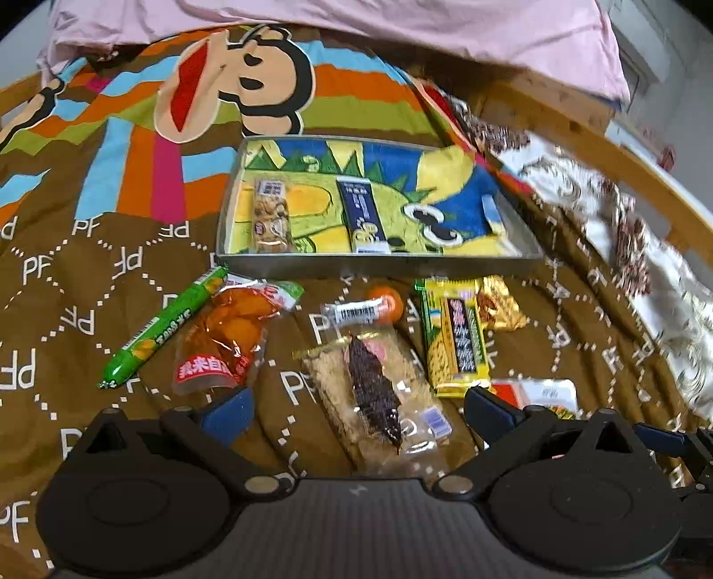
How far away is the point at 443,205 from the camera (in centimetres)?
43.6

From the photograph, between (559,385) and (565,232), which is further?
(565,232)

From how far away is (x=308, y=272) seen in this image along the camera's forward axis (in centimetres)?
29.7

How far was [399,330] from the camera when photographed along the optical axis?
0.282 metres

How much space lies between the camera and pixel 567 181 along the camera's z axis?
48.5cm

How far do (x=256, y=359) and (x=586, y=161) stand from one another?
2.246 feet

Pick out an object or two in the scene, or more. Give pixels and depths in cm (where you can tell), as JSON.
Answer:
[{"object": "soft quilted bedspread", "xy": [67, 285]}, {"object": "clear nut bar", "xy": [269, 216]}, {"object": "long yellow packet", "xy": [454, 338], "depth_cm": 26.4}, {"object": "loose pink sheet", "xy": [401, 22]}, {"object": "crumpled gold foil packet", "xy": [501, 305], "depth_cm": 31.1}, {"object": "dark blue bar", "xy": [364, 214], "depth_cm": 37.2}]

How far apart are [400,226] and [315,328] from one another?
0.190 m

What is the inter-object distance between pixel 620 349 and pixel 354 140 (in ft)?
1.512

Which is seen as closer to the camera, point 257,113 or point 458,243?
point 458,243

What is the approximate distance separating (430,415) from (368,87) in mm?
592

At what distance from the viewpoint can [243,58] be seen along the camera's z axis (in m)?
0.446

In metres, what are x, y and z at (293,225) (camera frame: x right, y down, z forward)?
(-0.073, -0.093, 0.355)

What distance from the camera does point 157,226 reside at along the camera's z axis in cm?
28.0

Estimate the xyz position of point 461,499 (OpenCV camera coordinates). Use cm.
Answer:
(2.0, 3.8, 5.6)

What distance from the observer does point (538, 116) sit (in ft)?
1.901

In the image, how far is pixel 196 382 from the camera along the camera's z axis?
0.161 meters

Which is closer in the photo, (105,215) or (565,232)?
(105,215)
